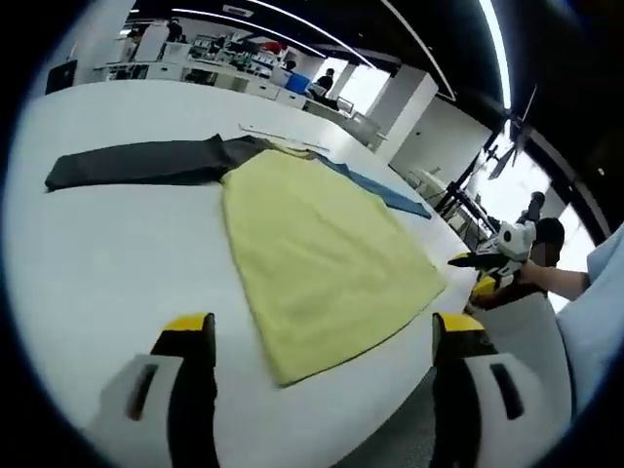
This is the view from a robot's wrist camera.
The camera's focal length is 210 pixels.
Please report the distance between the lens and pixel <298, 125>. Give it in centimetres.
70 centimetres

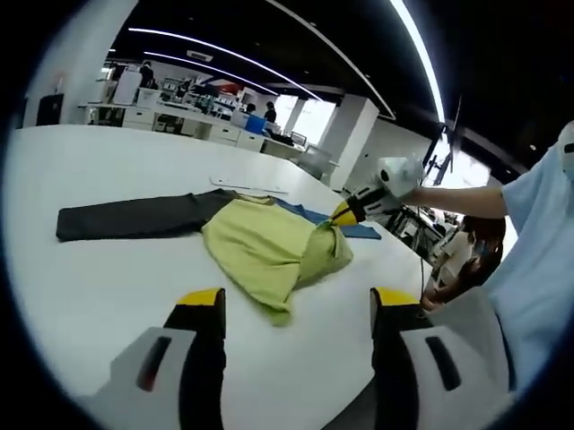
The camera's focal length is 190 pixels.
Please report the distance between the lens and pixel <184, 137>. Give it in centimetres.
84 centimetres

